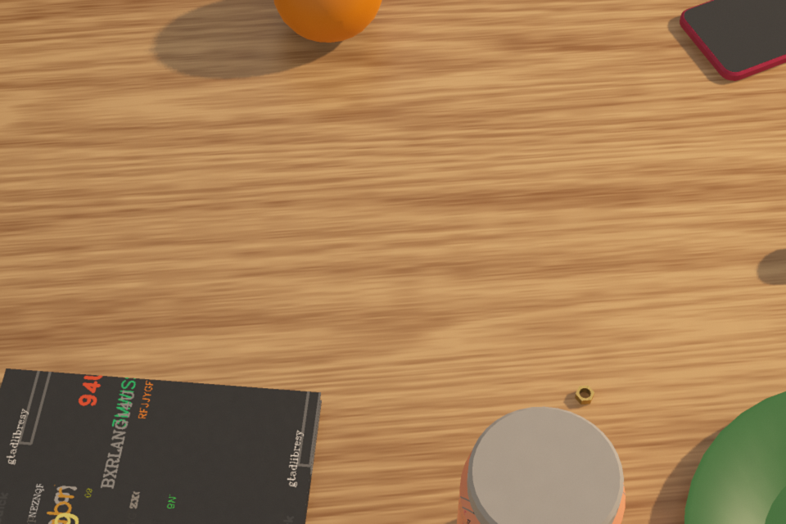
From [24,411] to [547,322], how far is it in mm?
312

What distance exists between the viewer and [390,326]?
831 mm

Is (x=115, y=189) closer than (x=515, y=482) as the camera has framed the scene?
No

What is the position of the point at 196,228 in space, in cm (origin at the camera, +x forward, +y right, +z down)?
(87.3, -12.5, -2.2)

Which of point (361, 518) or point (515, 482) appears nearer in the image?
point (515, 482)

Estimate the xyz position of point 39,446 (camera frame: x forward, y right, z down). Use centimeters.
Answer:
(77.5, -19.9, 10.4)

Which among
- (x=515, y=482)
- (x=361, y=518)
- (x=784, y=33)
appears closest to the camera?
(x=515, y=482)

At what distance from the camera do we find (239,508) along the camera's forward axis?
0.75m

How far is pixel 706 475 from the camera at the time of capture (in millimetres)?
758

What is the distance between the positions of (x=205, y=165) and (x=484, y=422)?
0.851 feet

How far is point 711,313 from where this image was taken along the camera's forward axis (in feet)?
2.74

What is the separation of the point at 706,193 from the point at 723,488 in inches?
8.47

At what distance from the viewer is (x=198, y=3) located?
986 mm

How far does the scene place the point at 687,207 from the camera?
0.88 metres

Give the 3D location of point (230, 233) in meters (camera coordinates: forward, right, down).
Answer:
(0.871, -0.103, -0.018)

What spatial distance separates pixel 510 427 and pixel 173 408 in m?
0.22

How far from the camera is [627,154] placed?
2.973ft

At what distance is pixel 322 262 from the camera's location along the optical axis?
33.77 inches

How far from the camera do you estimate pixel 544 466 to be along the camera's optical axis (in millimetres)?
652

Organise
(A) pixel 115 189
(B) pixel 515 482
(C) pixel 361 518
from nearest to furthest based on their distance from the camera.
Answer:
(B) pixel 515 482, (C) pixel 361 518, (A) pixel 115 189

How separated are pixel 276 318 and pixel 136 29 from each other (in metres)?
0.27

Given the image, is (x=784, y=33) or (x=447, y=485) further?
(x=784, y=33)

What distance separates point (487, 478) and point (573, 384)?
173mm
